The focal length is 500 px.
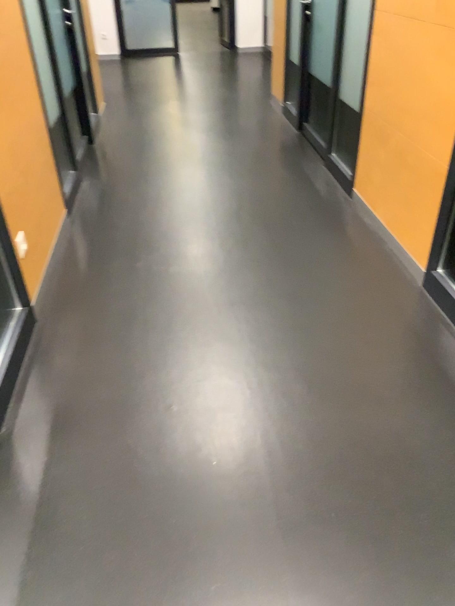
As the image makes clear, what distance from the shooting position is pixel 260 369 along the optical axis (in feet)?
6.47

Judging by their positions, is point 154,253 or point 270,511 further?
point 154,253

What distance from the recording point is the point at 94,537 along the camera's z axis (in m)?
1.42

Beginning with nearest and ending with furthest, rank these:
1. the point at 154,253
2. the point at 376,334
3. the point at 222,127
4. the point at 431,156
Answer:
the point at 376,334 < the point at 431,156 < the point at 154,253 < the point at 222,127

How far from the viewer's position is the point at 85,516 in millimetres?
1466

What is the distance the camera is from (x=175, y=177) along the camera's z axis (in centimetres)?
361

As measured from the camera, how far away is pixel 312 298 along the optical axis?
2.39 metres

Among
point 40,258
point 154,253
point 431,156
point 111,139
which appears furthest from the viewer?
point 111,139

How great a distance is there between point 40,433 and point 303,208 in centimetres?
211

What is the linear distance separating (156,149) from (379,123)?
6.39ft

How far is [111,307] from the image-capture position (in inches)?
92.5

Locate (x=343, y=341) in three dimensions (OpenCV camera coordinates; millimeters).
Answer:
(489, 186, 2102)

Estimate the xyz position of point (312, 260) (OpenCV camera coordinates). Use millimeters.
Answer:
(458, -191, 2670)

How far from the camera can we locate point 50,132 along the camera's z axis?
102 inches

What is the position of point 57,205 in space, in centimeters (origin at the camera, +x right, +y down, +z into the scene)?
(-91, -48, 269)

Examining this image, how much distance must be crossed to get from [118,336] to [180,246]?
2.68 ft

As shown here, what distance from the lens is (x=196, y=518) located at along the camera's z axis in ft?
4.74

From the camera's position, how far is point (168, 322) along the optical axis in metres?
2.24

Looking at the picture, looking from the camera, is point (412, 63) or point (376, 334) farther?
point (412, 63)

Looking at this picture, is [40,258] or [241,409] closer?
[241,409]

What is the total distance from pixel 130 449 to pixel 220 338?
2.14ft

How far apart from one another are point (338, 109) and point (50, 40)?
2.05 m

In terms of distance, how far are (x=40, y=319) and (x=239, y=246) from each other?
113 cm
